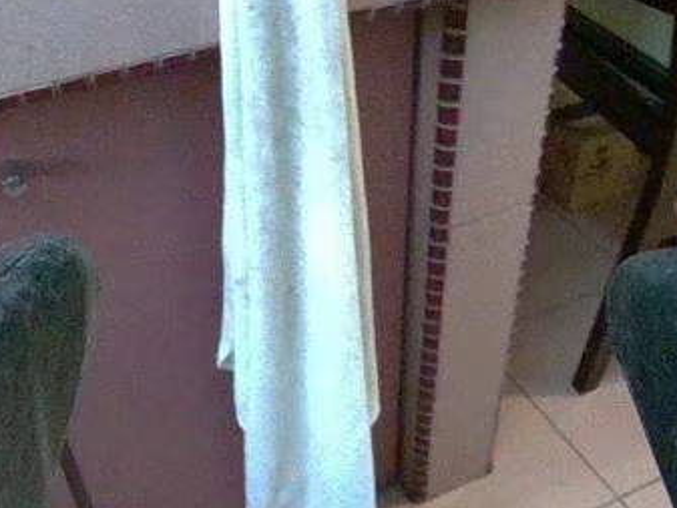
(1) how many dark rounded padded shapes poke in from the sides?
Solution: There are two, one on the left and one on the right.
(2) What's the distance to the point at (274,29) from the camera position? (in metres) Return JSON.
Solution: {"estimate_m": 0.420}
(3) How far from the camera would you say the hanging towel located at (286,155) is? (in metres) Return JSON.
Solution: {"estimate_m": 0.469}
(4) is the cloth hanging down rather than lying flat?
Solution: Yes, it's hanging.
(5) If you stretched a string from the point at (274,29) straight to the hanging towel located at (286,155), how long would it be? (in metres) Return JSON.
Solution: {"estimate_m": 0.079}
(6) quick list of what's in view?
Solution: A long pale cloth hanging down, a counter with small dark red tiles, two dark rounded padded shapes, dark wooden legs, a cardboard-coloured box and a tiled floor.
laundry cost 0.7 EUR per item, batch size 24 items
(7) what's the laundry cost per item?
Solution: 0.7 EUR per item
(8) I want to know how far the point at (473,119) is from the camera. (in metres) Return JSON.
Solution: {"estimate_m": 0.630}
